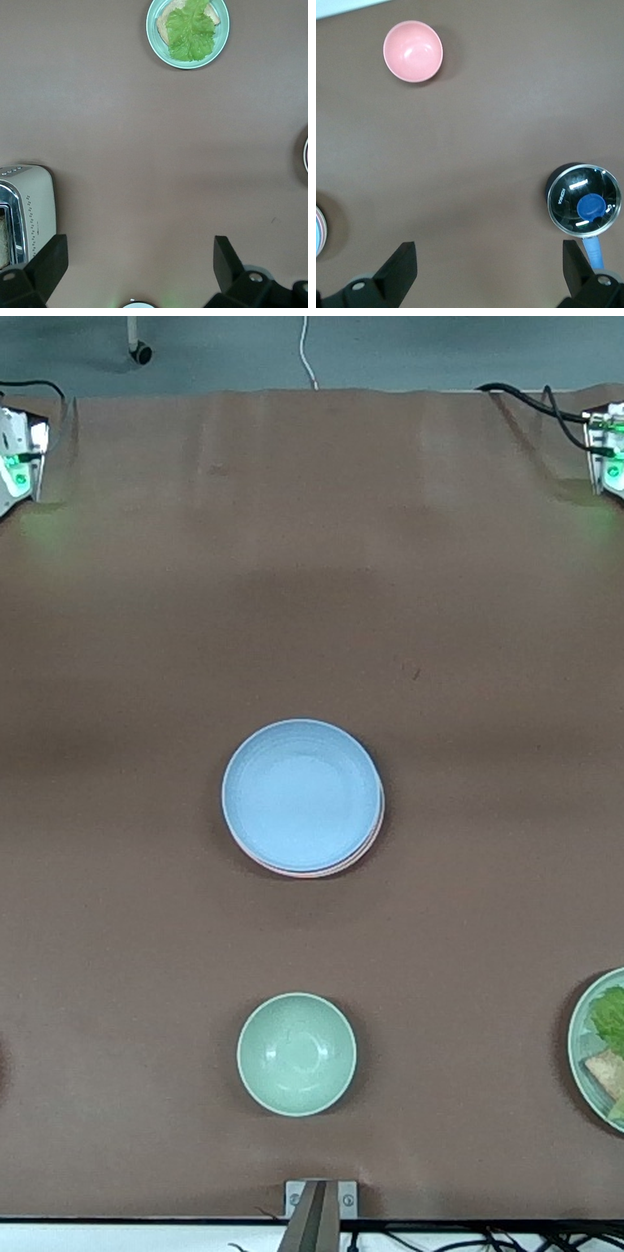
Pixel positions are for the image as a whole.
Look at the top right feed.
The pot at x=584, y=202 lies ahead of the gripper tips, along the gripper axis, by 35.7 centimetres.
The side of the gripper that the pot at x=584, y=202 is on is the right.
